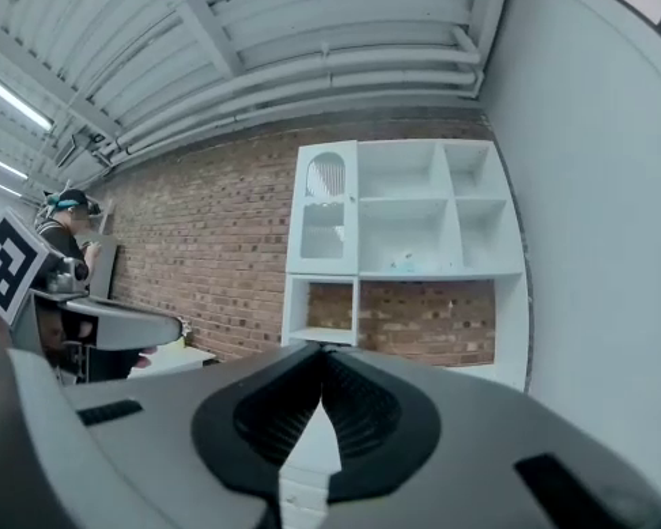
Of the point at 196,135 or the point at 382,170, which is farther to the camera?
the point at 196,135

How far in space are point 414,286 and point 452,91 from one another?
4.355 feet

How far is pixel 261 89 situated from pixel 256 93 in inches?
3.26

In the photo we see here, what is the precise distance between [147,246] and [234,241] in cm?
100.9

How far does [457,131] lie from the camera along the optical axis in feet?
3.665

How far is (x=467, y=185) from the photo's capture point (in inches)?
38.54

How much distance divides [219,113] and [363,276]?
5.366ft

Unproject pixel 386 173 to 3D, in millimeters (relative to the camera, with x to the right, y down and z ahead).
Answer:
(321, -506, 1064)

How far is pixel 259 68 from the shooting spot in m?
1.165

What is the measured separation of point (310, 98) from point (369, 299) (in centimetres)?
142.3

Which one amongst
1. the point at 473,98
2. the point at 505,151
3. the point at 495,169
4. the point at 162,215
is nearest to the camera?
the point at 495,169

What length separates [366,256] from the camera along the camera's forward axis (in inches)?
40.77

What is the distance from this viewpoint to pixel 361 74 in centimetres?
98.3

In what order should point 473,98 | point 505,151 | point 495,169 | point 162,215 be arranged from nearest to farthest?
point 495,169
point 505,151
point 473,98
point 162,215

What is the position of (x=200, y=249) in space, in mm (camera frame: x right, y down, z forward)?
(-936, -95, 1323)

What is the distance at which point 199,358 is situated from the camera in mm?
1050

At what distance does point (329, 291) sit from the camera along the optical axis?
111.2 centimetres

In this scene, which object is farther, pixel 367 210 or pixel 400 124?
pixel 400 124

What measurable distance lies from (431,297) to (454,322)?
0.607 feet

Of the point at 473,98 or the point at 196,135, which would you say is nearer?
the point at 473,98

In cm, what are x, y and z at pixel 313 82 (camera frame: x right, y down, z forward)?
(-10.1, -118.3, 104.1)

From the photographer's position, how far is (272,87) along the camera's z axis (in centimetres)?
112.0

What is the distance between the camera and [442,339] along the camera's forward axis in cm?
97.3
